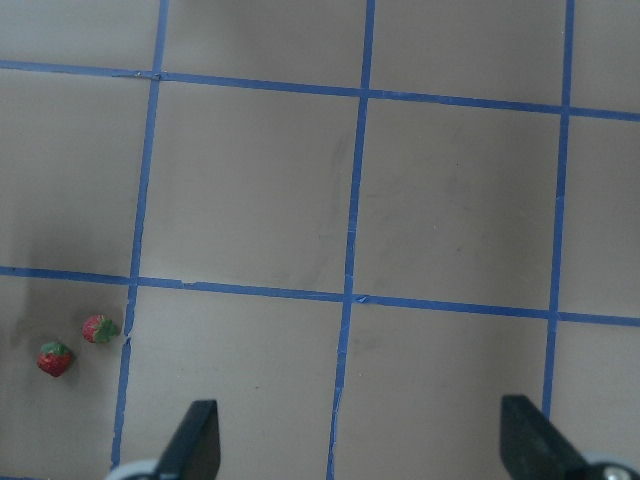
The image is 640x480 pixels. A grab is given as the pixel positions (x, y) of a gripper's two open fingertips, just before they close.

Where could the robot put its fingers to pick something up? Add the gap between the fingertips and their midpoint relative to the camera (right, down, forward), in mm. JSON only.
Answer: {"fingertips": [[30, 362], [88, 345]], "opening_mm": 68, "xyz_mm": [-292, 125, 516]}

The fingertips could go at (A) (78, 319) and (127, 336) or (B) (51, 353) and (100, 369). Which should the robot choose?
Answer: A

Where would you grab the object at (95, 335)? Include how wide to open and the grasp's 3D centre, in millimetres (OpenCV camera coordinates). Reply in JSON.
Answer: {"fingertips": [[95, 306], [110, 350]], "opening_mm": 51, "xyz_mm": [-243, 97, 517]}

